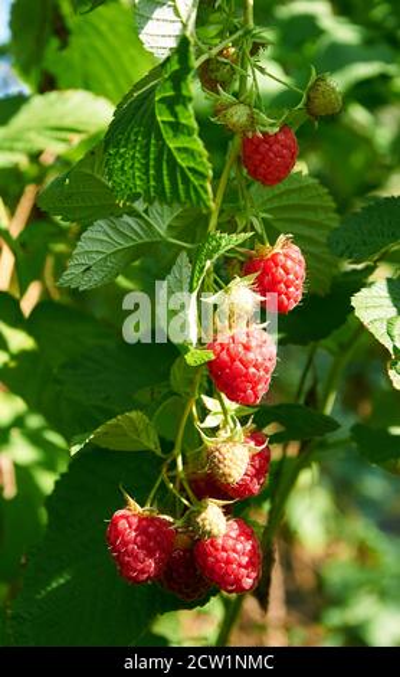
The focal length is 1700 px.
How far from the camera would you say the raspberry cluster at (241, 382) is (centimetres)? -> 44.1
Judge whether the unripe green raspberry at (219, 71) lies more than 30 cm away from the camera. Return a boolean. -> True
What's the z-distance of the ripe red raspberry at (278, 274) from the camera (centimetres)? -> 45.3
